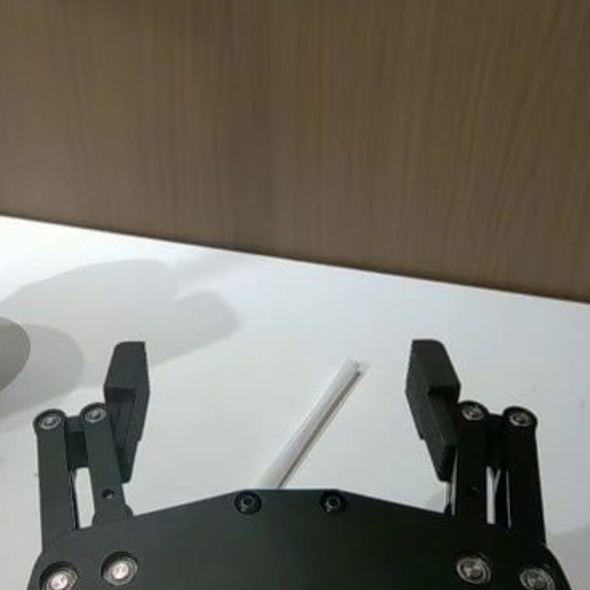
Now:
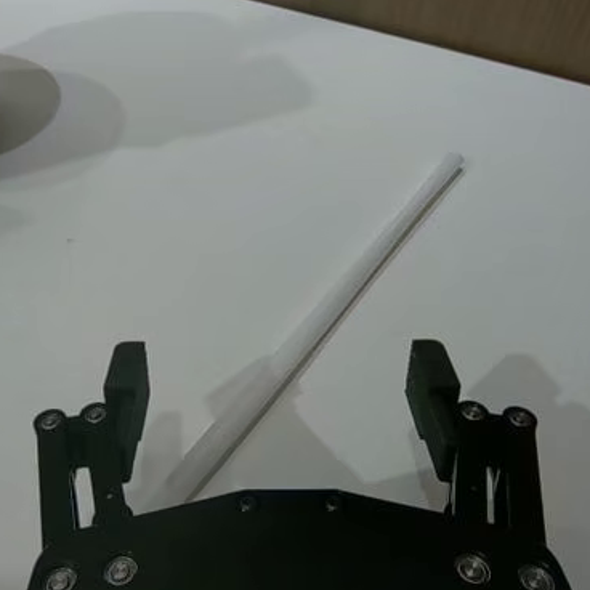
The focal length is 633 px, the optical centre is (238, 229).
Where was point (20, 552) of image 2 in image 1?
out of view
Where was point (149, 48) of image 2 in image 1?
[103, 296]
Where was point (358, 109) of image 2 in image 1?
[275, 329]
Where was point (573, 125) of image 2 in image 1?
[452, 321]
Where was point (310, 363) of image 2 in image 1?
hidden
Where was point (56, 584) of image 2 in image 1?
on the gripper
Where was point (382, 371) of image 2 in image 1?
hidden
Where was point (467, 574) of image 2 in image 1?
on the gripper
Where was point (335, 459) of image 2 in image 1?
out of view
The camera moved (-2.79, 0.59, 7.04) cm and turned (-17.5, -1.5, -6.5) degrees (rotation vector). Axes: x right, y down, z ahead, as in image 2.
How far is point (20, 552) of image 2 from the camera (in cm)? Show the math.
In image 1: out of view, so can't triangulate
Depth by eye ≈ 16.7 cm
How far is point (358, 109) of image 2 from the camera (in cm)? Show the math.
In image 1: (275, 329)
Lens distortion: small
Corrected for the turn = (275, 329) rotated by (17.5, 1.5, 6.5) degrees = (291, 139)
Disparity in x = 291 - 358 = -67 px
Pixels from centre = 291 - 238 = 53 px
Depth = (focal length · move right - pixels from centre · move ahead) / disparity = (633 · (-2.79) - 53 · 7.04) / (-67) = (-1766.07 - 373.12) / (-67) = -2139.19 / (-67) = 31.9 cm
